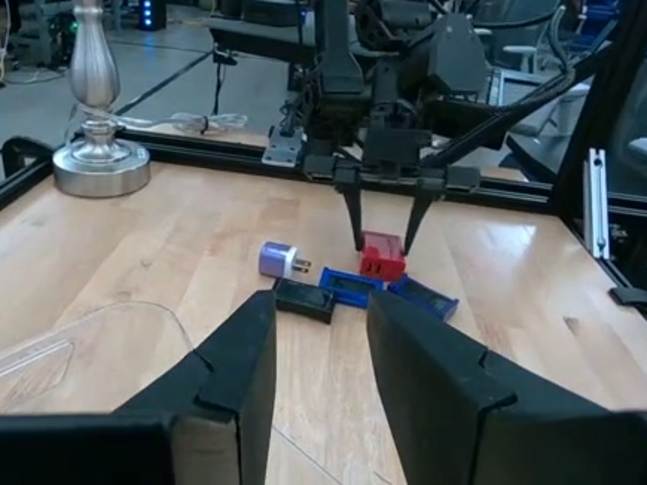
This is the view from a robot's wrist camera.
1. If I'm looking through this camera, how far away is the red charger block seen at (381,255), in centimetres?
Roughly 49.2 cm.
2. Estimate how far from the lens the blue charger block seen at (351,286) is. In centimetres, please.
Roughly 47.6 cm.
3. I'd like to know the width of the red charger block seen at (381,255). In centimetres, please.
Roughly 4.2 cm.
